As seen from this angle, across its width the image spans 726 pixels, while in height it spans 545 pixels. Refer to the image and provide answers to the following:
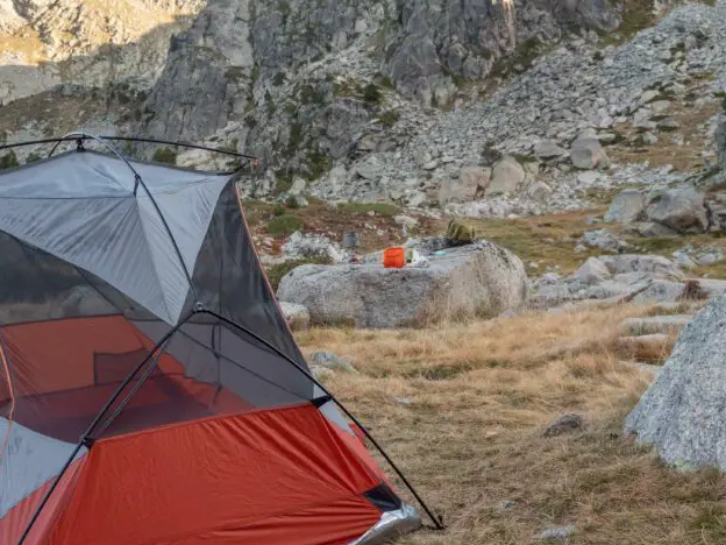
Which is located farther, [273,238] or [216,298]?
[273,238]

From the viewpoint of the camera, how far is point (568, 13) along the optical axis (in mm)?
63985

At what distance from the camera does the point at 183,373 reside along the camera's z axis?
560 centimetres

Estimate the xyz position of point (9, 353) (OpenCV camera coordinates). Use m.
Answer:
(-2.75, 0.63, 5.75)

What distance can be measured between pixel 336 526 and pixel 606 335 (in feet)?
26.0

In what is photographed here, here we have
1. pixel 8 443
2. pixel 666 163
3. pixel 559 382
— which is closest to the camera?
pixel 8 443

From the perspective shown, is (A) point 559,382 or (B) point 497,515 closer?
(B) point 497,515

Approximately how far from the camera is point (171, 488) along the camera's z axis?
5.10 m

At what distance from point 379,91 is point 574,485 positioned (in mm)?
60403

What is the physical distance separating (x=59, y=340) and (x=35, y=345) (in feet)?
0.65

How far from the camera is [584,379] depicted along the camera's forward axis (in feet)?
34.7

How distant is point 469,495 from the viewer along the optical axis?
6.66 metres

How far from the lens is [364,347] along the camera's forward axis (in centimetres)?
1312

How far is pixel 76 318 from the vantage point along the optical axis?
595 centimetres

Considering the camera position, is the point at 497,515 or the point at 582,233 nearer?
the point at 497,515

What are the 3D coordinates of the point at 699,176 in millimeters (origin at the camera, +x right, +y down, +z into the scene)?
(16504, -4744, 39580)

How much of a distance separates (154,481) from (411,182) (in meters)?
47.4

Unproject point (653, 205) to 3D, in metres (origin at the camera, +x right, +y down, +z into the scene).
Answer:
(11.37, -2.65, 31.50)

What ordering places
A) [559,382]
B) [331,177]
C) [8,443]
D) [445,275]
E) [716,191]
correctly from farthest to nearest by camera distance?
[331,177] → [716,191] → [445,275] → [559,382] → [8,443]

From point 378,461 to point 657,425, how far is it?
257 centimetres

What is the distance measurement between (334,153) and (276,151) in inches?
241

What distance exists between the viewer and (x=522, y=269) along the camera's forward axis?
62.7 feet

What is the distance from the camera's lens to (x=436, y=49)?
2567 inches
